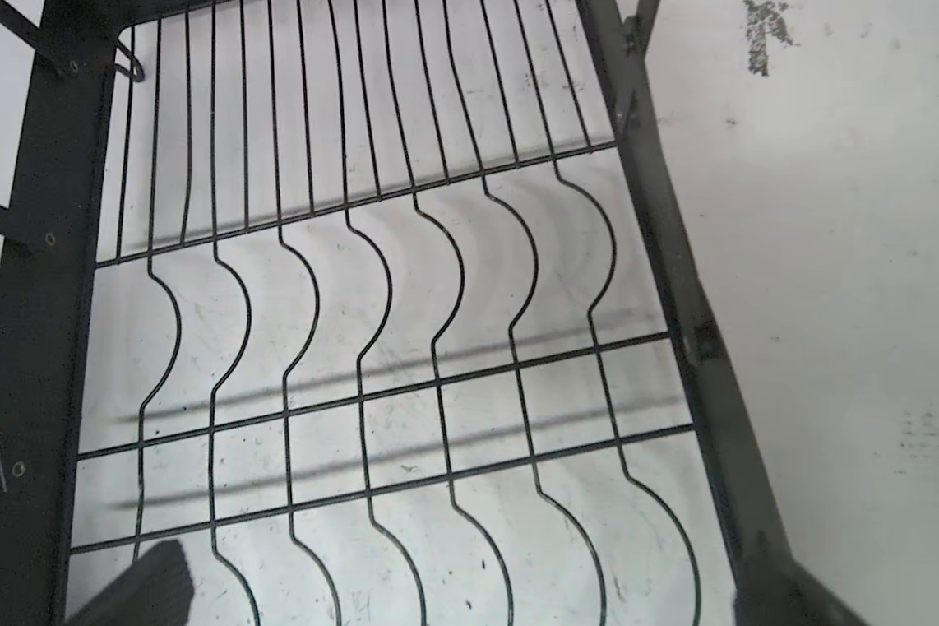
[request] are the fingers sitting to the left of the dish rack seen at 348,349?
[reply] no
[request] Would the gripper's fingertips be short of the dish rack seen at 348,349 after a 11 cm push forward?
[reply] yes
